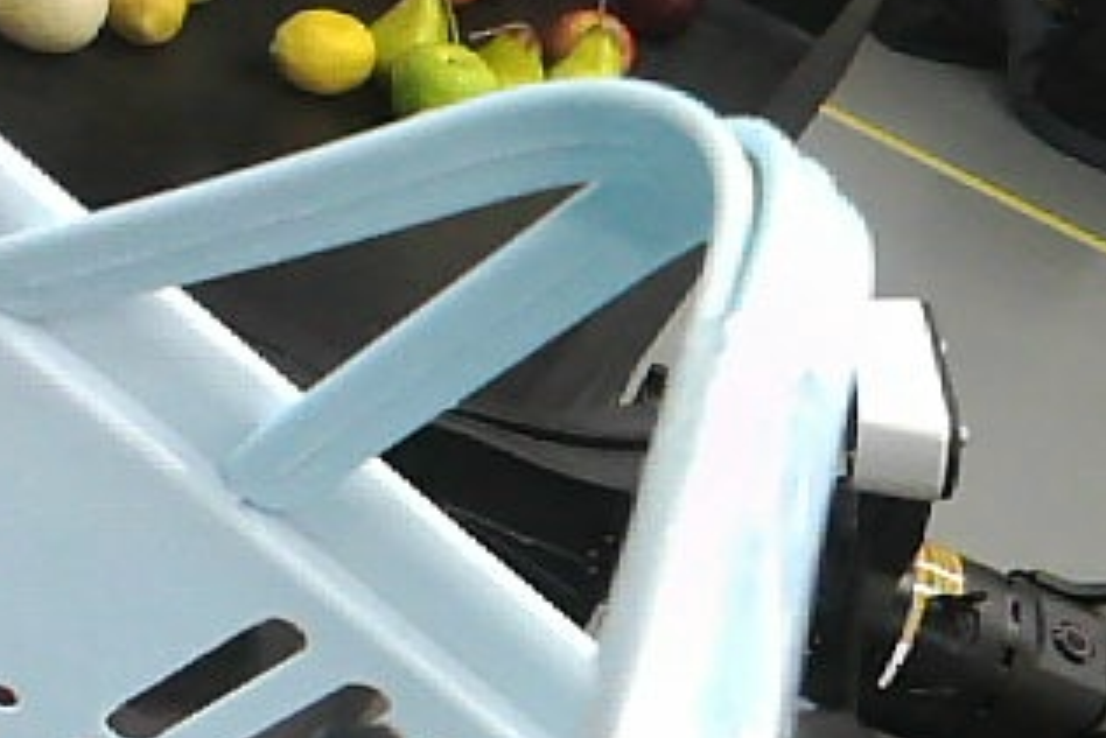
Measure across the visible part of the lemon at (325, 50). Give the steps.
True span ≈ 7.5 cm
Edge pixels: (271, 50), (372, 50)
Span in pixels = 372 - 271 = 101 px
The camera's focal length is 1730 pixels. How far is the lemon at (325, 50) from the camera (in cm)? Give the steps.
Distance = focal length · true span / span in pixels = 1730 · 7.5 / 101 = 128.5 cm
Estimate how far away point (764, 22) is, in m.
1.861
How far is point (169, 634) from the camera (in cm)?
25.2
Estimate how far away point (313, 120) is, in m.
1.280
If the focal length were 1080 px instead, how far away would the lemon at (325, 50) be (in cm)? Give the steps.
Distance = focal length · true span / span in pixels = 1080 · 7.5 / 101 = 80.2 cm
